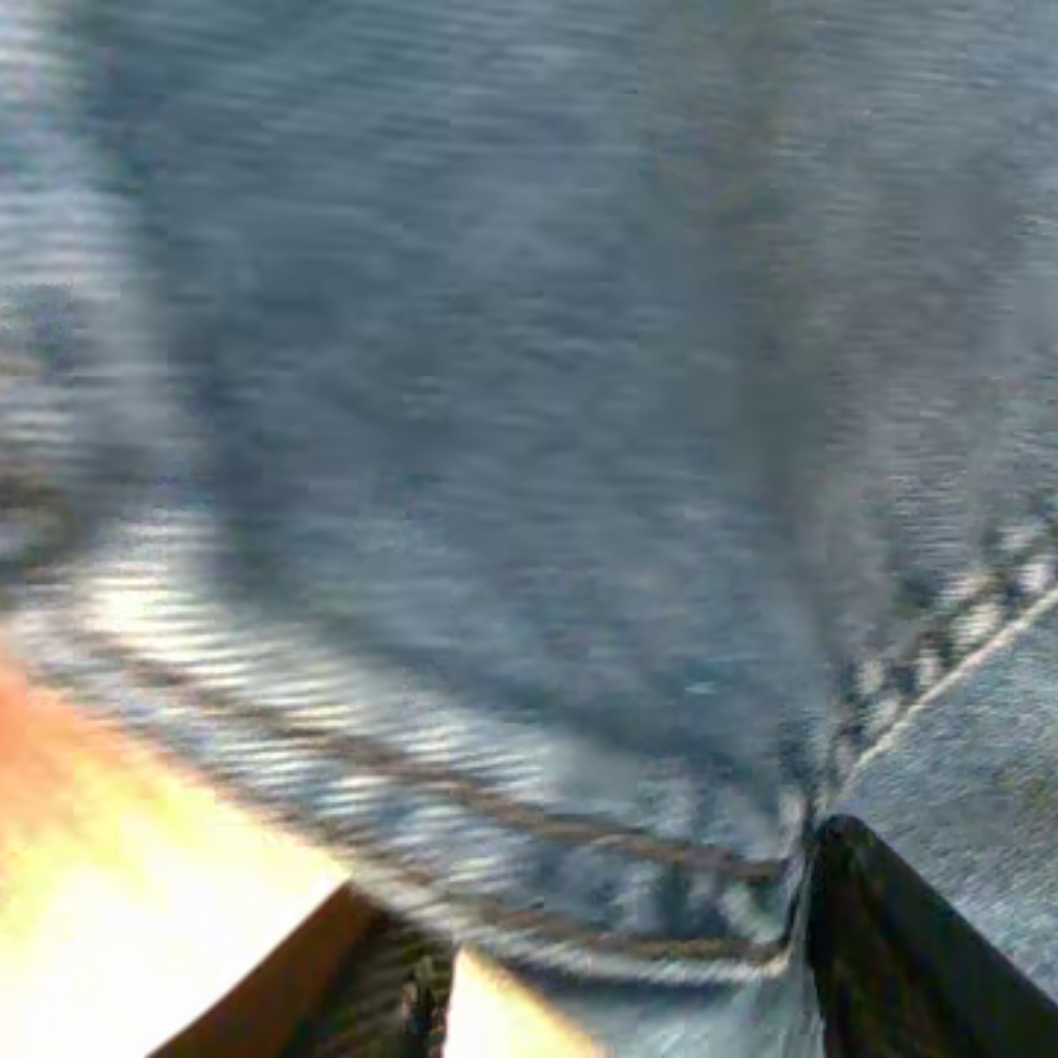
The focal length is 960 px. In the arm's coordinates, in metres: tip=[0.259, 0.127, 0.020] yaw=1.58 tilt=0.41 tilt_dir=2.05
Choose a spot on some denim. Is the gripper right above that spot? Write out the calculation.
Denim: pixel (653, 427)
Going straight down, the gripper lands at: (555, 748)
Gap right in the picture ≈ 0.017 m
Gap up in the picture ≈ 0.037 m
Picture right, in the arm's axes = (cos(yaw), sin(yaw)) = (cos(1.58), sin(1.58)) = (-0.009, 1.000)
Picture up, in the arm's axes = (-sin(yaw), cos(yaw)) = (-1.000, -0.009)
Move = gap right × picture right + gap up × picture up = 0.017 × (-0.009, 1.000) + 0.037 × (-1.000, -0.009) = (-0.037, 0.017) m
New position = tip + move = (0.259, 0.127) + (-0.037, 0.017) = (0.222, 0.144) m
Distance to move = √((-0.037)² + 0.017²) = 0.041 m
Lined up (within 0.02 m)? 0.041 ≥ 0.02, so no
